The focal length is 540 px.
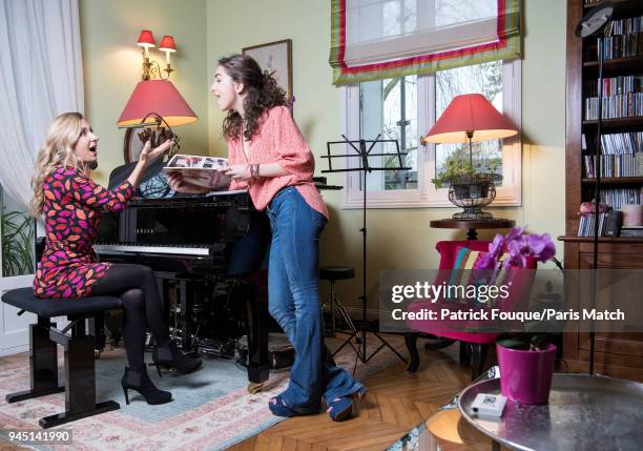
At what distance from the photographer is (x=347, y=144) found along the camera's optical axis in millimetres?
4020

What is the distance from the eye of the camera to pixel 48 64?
3.38 meters

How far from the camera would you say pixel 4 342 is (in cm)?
325

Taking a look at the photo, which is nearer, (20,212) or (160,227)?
(160,227)

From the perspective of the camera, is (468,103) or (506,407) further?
(468,103)

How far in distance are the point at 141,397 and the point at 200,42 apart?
3.24 m

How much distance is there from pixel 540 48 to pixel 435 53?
659mm

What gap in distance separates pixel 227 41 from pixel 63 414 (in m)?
3.42

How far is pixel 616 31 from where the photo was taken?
290 centimetres

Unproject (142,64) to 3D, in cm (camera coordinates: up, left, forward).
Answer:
(121, 135, 407)

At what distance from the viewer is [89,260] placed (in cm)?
236

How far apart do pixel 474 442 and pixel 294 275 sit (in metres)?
1.09

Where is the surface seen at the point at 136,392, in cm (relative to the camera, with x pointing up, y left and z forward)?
(-76, 85, 248)

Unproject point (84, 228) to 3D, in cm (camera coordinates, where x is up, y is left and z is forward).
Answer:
(-1, 100, 229)

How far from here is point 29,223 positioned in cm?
347

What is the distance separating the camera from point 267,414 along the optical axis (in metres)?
2.22

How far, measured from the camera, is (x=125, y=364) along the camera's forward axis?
2.95 m

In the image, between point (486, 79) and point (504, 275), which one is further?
point (486, 79)

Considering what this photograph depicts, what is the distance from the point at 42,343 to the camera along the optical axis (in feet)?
8.02

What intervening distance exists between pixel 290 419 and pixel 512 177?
2.12 meters

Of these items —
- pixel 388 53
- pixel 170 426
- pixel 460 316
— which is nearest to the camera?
pixel 170 426

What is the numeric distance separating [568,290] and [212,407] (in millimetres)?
1946

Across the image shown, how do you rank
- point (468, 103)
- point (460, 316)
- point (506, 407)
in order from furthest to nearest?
point (468, 103) → point (460, 316) → point (506, 407)
